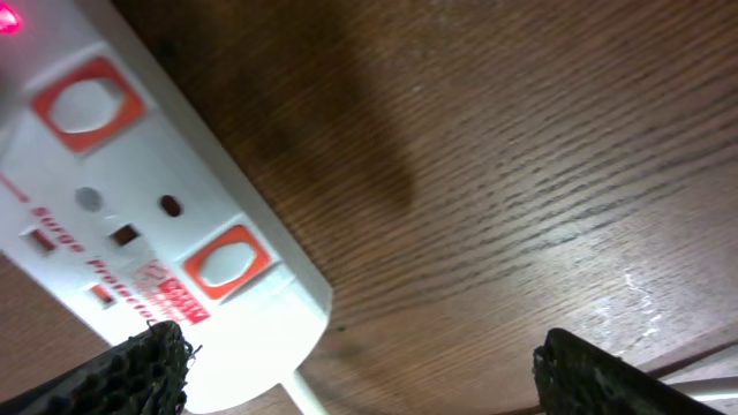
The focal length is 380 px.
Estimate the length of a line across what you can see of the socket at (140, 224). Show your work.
Real size ≈ 6.9 cm
Endpoints: (52, 294), (229, 156)
Apparent size = √((229 - 52)² + (294 - 156)²) = 224 px
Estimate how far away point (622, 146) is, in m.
0.12
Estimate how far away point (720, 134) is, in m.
0.12
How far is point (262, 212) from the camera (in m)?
0.12
